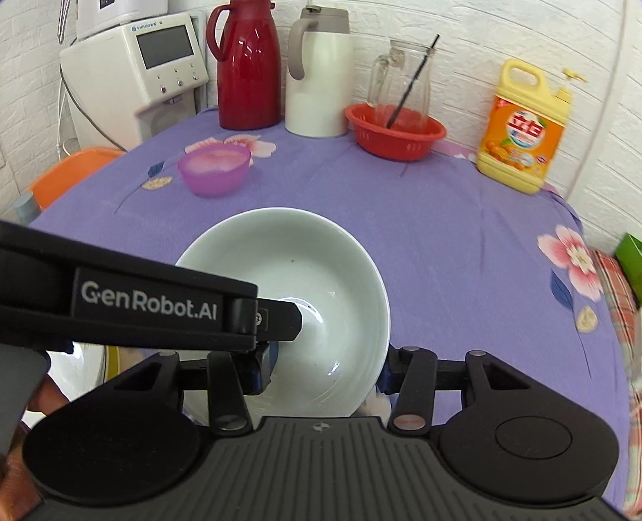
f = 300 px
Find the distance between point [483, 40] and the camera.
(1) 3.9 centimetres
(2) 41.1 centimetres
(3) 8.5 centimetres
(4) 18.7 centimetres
2
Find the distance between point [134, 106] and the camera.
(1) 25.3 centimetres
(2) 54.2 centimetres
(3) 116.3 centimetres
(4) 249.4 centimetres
2
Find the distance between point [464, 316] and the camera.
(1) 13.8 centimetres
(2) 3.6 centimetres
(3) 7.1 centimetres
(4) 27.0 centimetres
4
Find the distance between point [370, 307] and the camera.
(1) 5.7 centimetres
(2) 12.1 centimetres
2
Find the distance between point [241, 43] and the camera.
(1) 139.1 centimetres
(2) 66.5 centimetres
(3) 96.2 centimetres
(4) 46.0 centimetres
4
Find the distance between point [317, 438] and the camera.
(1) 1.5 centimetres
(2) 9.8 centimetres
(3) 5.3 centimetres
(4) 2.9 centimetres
3
